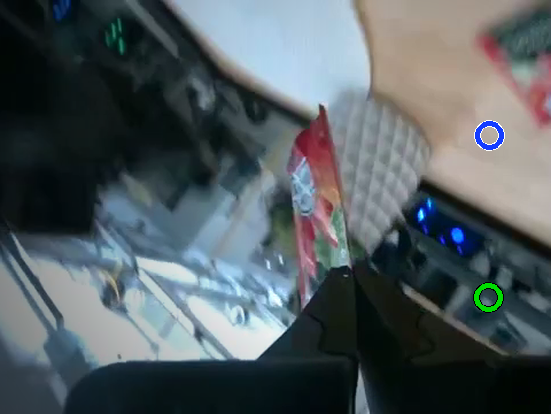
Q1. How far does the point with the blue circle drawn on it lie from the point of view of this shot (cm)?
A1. ~29.0 centimetres.

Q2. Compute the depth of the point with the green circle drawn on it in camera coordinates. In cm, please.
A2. ~242.8 centimetres.

